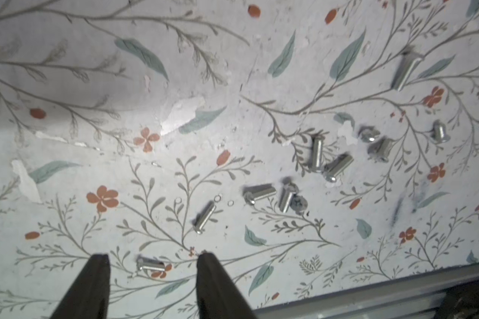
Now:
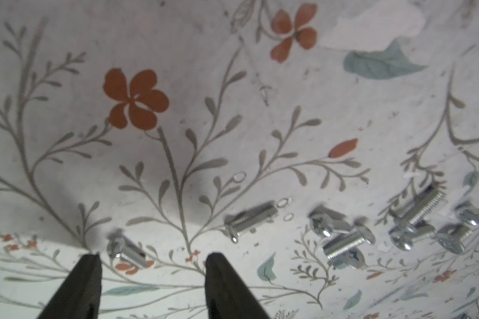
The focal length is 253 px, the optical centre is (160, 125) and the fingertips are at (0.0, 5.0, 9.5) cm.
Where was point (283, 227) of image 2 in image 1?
[234, 210]
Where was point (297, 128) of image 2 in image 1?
[186, 165]
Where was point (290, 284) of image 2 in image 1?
[284, 240]
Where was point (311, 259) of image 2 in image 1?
[279, 218]
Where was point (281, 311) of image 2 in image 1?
[302, 261]
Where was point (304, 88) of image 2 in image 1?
[172, 151]
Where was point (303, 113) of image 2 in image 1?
[182, 159]
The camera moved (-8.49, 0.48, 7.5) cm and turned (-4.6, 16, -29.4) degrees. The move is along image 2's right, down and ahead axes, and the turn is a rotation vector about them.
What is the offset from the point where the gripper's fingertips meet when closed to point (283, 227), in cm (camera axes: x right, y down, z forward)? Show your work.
Same point in image 1: (234, 210)
Lens distortion: small
Without the rotation = (234, 210) rotated by (4.6, -16, 29.4) degrees = (120, 194)
Disparity in x = 120 - 283 = -163 px
Pixels from centre = 120 - 160 = -40 px
Depth = (focal length · move right - pixels from centre · move ahead) / disparity = (253 · (-8.49) - (-40) · 7.5) / (-163) = (-2147.97 - (-300)) / (-163) = -1847.97 / (-163) = 11.3 cm
Right of the camera ≈ 5.5 cm
Down from the camera ≈ 4.3 cm
Offset = (right, down, depth) - fingertips = (5.5, 4.3, 11.3) - (0.0, 5.0, 9.5) = (5.5, -0.7, 1.8) cm
If I closed now, would that point be between the fingertips? no
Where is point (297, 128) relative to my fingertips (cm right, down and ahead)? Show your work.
Same point in image 1: (186, 165)
Lens distortion: small
Without the rotation = (186, 165) rotated by (4.6, -16, 29.4) degrees = (100, 135)
Disparity in x = 100 - 297 = -197 px
Pixels from centre = 100 - 160 = -60 px
Depth = (focal length · move right - pixels from centre · move ahead) / disparity = (253 · (-8.49) - (-60) · 7.5) / (-197) = (-2147.97 - (-450)) / (-197) = -1697.97 / (-197) = 8.6 cm
Right of the camera = (x - centre x) · depth / focal length = (297 - 160) · 8.6 / 253 = 4.7 cm
Down from the camera = (y - centre y) · depth / focal length = (128 - 125) · 8.6 / 253 = 0.1 cm
Offset = (right, down, depth) - fingertips = (4.7, 0.1, 8.6) - (0.0, 5.0, 9.5) = (4.7, -4.9, -0.9) cm
If I closed now, would that point be between the fingertips? no
